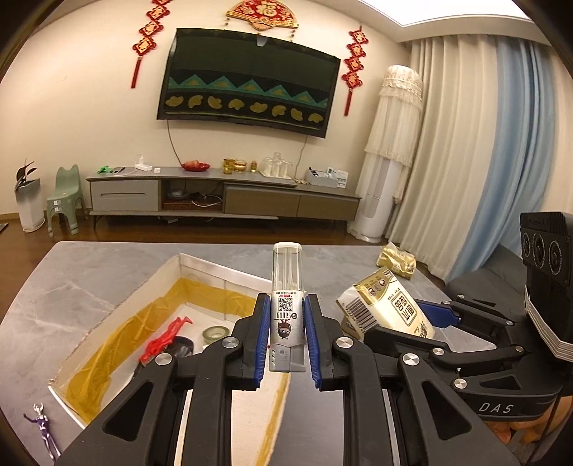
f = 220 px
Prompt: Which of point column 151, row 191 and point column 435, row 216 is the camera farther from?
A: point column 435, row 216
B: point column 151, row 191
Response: A

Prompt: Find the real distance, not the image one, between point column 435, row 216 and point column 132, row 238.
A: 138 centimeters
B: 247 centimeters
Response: B

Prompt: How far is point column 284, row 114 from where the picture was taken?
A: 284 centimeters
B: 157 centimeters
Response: B

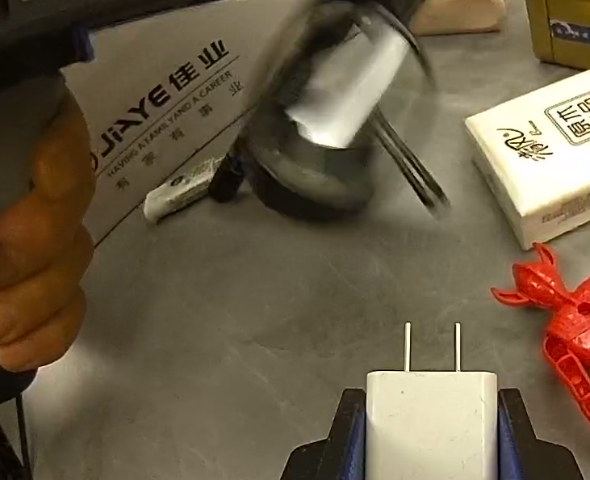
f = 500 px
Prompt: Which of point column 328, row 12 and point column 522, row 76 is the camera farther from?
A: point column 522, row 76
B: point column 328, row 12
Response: A

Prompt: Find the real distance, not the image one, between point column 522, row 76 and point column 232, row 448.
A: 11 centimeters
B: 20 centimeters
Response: B

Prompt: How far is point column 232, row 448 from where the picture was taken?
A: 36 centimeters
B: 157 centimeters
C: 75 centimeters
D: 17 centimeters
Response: D

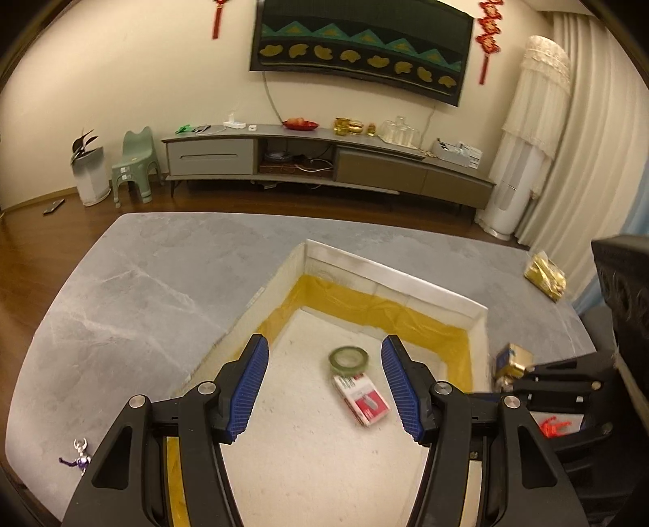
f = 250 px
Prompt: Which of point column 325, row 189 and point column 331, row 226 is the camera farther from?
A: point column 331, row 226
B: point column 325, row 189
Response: B

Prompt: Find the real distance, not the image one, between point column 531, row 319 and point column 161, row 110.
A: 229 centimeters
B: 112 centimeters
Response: A

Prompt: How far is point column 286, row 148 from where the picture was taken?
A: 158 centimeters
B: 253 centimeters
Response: A

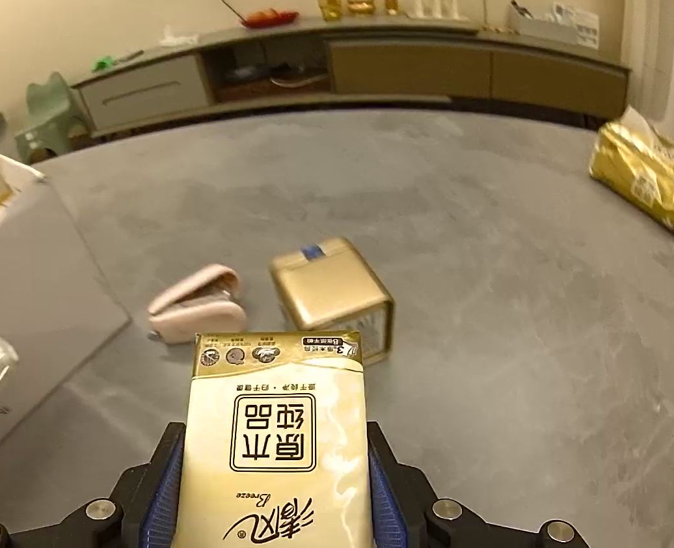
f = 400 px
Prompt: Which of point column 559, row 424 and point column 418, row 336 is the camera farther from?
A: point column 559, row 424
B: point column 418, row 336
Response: B

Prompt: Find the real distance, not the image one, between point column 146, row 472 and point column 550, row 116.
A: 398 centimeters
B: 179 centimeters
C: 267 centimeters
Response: B

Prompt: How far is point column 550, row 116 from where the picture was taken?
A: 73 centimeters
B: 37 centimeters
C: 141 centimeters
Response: C

